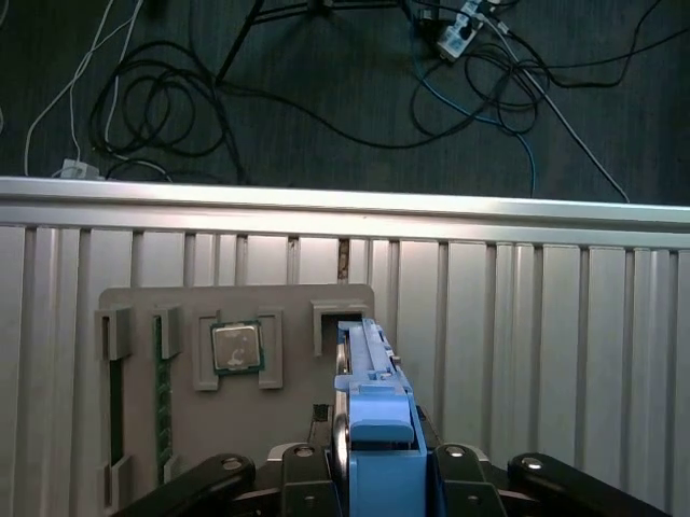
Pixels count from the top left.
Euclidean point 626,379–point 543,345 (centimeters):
7.8
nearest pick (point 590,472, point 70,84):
point 590,472
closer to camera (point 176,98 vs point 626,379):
point 626,379
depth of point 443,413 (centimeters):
34.1
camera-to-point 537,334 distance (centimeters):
34.8
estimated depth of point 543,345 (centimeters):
34.8
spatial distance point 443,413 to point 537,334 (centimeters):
10.1
